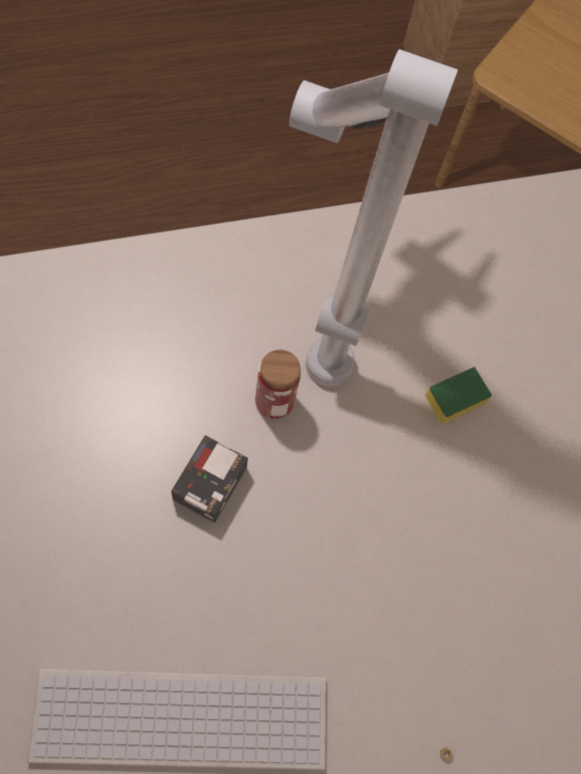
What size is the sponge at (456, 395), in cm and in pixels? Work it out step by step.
True size ≈ 10.0 cm
Endpoints: (432, 407), (484, 382)
Size in the image = √((484 - 432)² + (407 - 382)²) = 58 px
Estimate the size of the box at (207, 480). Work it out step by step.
True size ≈ 11.6 cm
Endpoints: (191, 509), (227, 446)
Size in the image = √((227 - 191)² + (509 - 446)²) = 73 px
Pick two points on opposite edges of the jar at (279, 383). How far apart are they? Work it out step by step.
True size ≈ 6.5 cm
Endpoints: (257, 381), (298, 386)
Size in the image = √((298 - 257)² + (386 - 381)²) = 41 px
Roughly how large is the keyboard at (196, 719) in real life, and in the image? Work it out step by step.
True size ≈ 43.2 cm
Endpoints: (33, 716), (325, 723)
Size in the image = √((325 - 33)² + (723 - 716)²) = 292 px
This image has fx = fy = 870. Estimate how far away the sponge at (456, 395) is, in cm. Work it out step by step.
Depth = focal length × true size / size in the image = 870 × 10.0 / 58 = 150.0 cm
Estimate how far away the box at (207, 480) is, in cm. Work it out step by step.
Depth = focal length × true size / size in the image = 870 × 11.6 / 73 = 138.2 cm
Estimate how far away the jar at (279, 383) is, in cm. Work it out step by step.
Depth = focal length × true size / size in the image = 870 × 6.5 / 41 = 137.9 cm
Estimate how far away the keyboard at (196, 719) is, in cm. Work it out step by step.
Depth = focal length × true size / size in the image = 870 × 43.2 / 292 = 128.7 cm
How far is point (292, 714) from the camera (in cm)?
131.0
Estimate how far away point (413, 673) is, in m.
1.363
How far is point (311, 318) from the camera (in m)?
1.577
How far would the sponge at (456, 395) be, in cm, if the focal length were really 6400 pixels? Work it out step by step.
Depth = focal length × true size / size in the image = 6400 × 10.0 / 58 = 1103.4 cm
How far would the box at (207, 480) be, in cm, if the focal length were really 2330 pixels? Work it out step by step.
Depth = focal length × true size / size in the image = 2330 × 11.6 / 73 = 370.2 cm
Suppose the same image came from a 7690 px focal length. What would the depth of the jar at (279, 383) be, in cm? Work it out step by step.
Depth = focal length × true size / size in the image = 7690 × 6.5 / 41 = 1219.1 cm
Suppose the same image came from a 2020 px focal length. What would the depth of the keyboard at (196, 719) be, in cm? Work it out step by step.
Depth = focal length × true size / size in the image = 2020 × 43.2 / 292 = 298.8 cm
